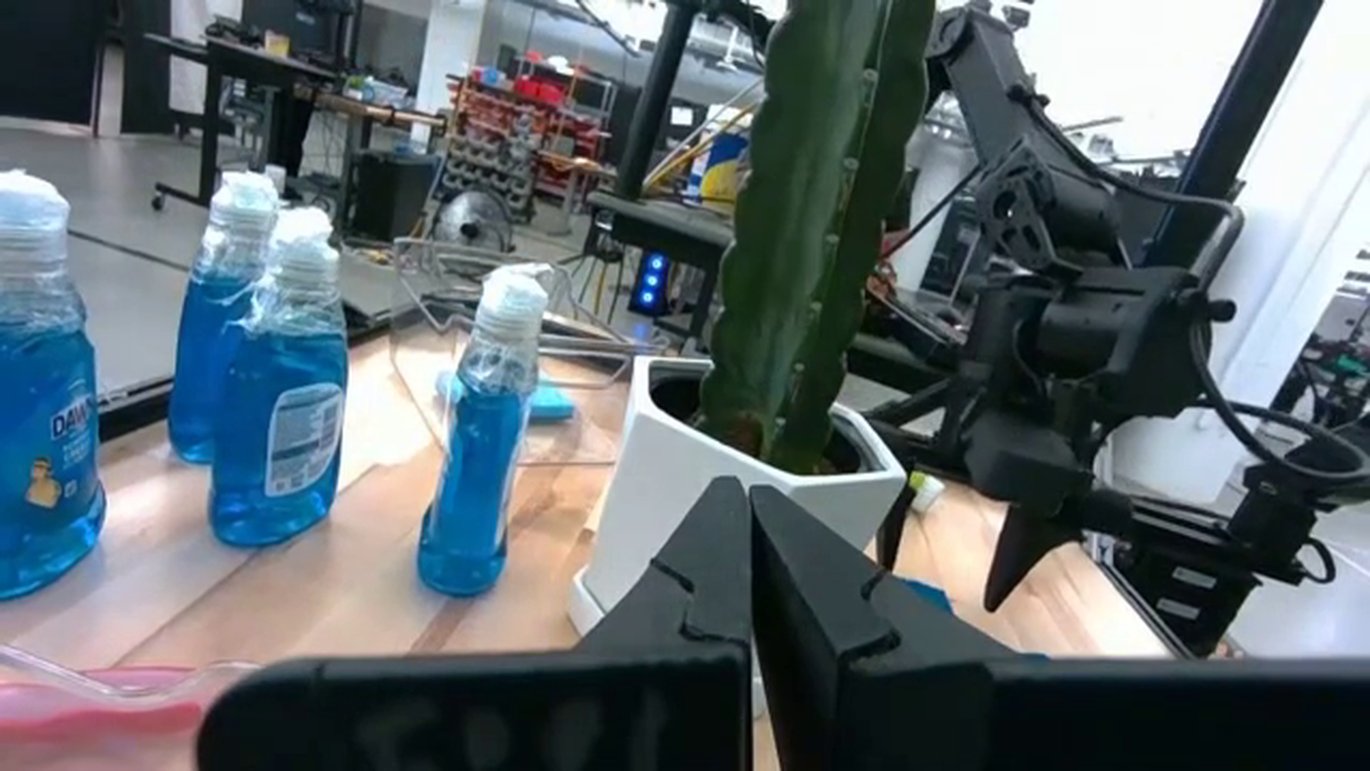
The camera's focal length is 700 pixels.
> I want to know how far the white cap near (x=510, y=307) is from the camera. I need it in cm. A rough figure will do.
32
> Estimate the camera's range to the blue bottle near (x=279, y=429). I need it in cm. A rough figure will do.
34
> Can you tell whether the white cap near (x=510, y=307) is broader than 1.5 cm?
Yes
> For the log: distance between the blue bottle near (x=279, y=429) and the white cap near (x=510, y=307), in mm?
136
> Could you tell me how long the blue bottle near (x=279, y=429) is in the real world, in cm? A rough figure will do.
17
